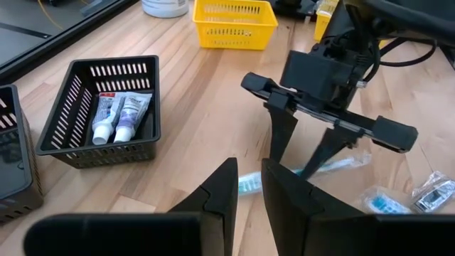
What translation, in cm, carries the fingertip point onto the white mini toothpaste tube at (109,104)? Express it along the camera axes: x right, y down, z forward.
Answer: (-17.2, -5.5, 20.1)
